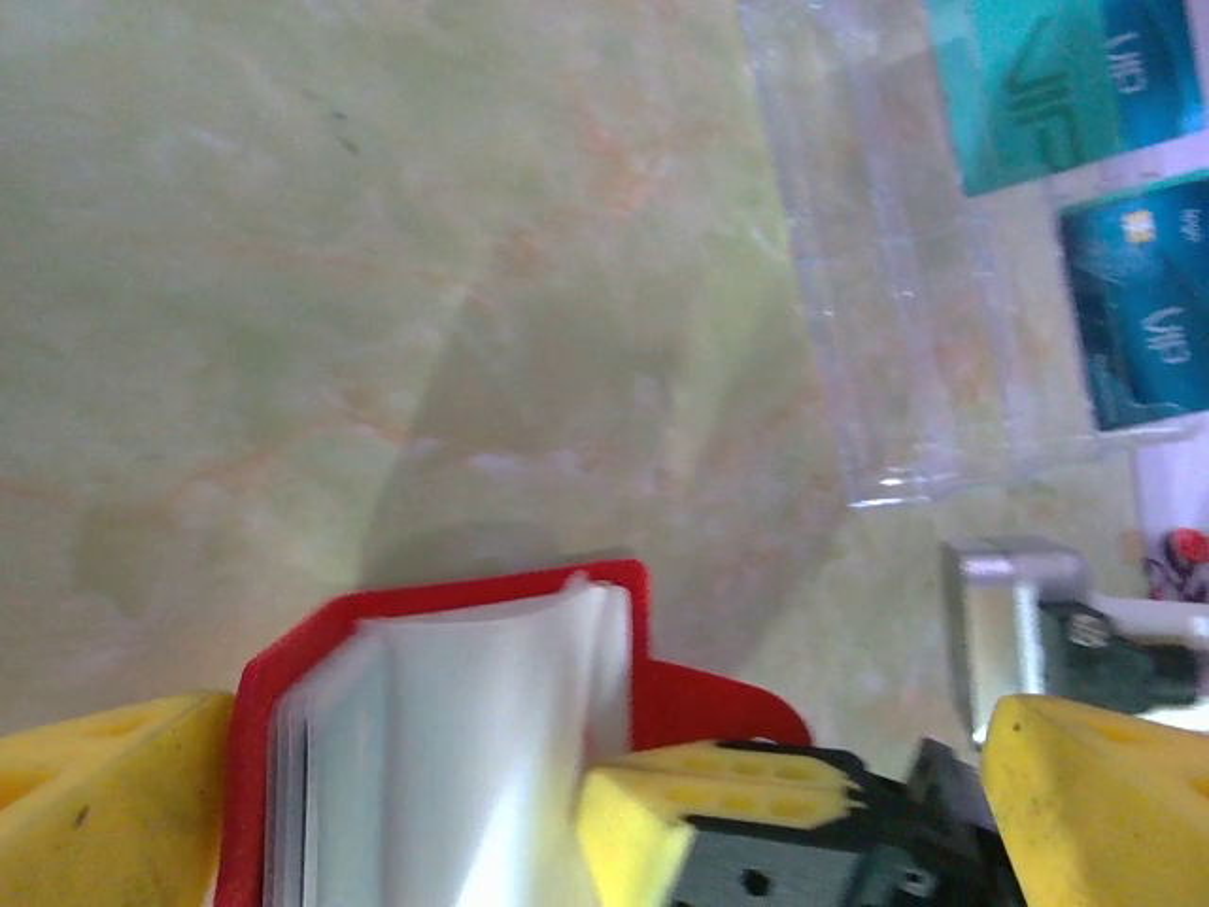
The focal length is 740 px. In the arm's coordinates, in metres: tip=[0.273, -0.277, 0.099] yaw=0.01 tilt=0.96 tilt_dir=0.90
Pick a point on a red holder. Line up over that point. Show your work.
Red holder: pixel (682, 703)
Going straight down, the gripper lands at: (367, 647)
Error right in the picture: about 0.093 m
Error up in the picture: about -0.019 m
Picture right, in the arm's axes = (cos(yaw), sin(yaw)) = (cos(0.01), sin(0.01)) = (1.000, 0.010)
Picture up, in the arm's axes = (-sin(yaw), cos(yaw)) = (-0.010, 1.000)
Move = error right * picture right + error up * picture up = 0.093 * (1.000, 0.010) + (-0.019) * (-0.010, 1.000) = (0.093, -0.018) m
Target = tip + move = (0.273, -0.277) + (0.093, -0.018) = (0.366, -0.295) m
Length of the move = sqrt(0.093^2 + (-0.018)^2) = 0.095 m
Lined up before the move (within 0.02 m)? 0.095 >= 0.02, so no
